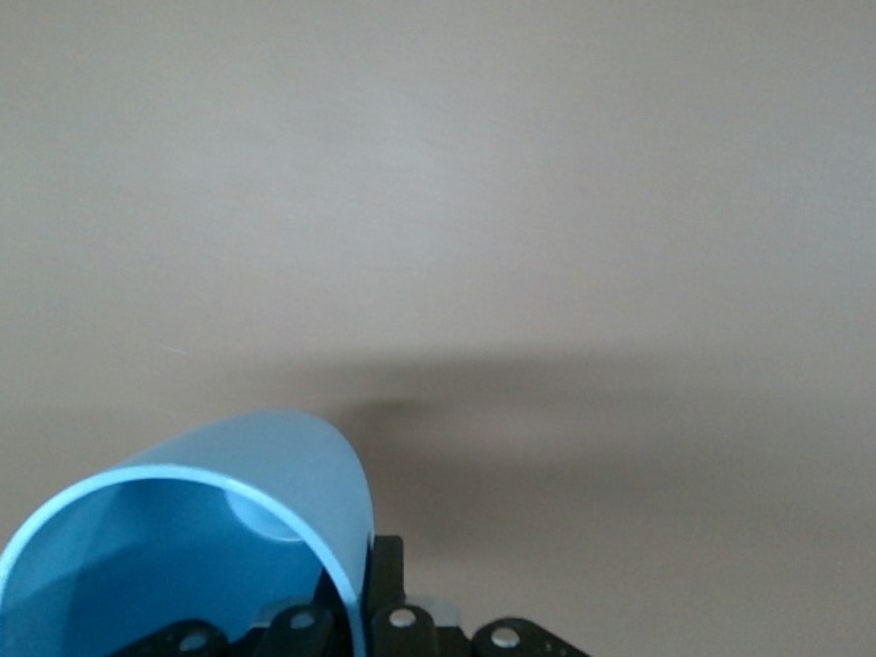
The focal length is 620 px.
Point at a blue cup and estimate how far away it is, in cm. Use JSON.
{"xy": [217, 527], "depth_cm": 20.3}
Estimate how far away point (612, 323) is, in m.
0.32
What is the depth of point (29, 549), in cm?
12.7
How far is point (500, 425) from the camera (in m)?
0.33
